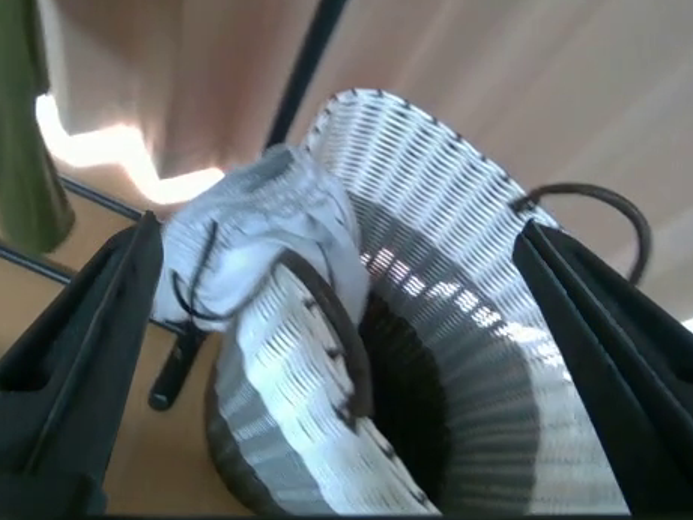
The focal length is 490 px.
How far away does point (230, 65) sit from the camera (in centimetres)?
70.7

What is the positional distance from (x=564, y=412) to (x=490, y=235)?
218mm

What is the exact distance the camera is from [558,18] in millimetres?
630

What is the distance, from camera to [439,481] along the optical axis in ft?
2.21

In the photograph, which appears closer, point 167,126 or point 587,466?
point 587,466

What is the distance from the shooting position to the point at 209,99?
29.93 inches

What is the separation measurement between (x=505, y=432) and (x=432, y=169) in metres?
0.34

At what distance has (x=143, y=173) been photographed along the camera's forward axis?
2.667 ft

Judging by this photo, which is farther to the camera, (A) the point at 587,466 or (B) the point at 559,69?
(B) the point at 559,69

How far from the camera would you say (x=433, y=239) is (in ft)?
2.20

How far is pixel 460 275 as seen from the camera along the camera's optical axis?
665 millimetres

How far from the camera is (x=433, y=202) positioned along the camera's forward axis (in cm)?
64.5

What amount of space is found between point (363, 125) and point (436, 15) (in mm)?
171

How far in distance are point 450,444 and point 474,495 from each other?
0.293 ft

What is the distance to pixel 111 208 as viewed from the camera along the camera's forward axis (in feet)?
2.53

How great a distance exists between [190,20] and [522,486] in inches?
28.22

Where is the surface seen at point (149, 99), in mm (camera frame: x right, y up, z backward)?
(-325, 265, -773)

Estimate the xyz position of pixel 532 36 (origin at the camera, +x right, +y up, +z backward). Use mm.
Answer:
(245, 294, -653)

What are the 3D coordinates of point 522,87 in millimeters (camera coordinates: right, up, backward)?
(255, 251, -724)

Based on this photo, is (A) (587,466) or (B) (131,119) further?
(B) (131,119)

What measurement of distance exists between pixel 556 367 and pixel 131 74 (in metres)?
0.73
